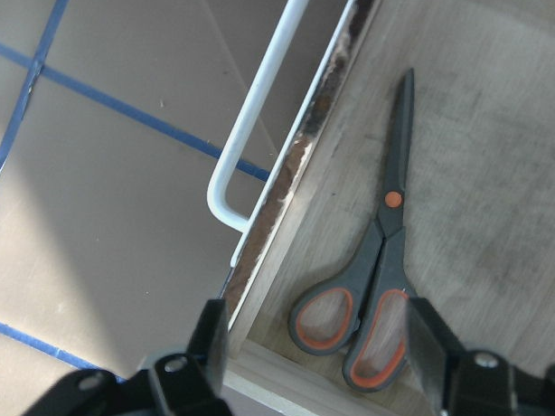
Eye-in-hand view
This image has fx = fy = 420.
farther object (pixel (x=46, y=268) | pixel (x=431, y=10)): pixel (x=46, y=268)
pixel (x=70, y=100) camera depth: 0.376 m
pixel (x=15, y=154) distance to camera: 0.378 m
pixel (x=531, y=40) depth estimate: 0.239 m
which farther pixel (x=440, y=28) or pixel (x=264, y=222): pixel (x=440, y=28)
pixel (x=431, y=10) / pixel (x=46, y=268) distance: 0.371 m
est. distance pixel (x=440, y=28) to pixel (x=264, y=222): 0.158 m
